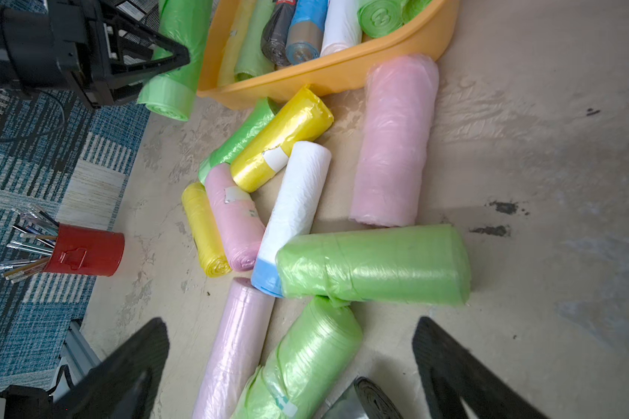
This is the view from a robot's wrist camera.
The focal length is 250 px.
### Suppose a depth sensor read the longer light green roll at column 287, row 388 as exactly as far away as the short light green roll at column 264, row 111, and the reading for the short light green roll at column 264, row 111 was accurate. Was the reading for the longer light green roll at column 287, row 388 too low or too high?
Too high.

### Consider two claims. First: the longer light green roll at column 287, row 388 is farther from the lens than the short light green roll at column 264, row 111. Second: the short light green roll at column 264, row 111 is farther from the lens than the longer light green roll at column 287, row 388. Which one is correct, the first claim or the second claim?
The second claim.

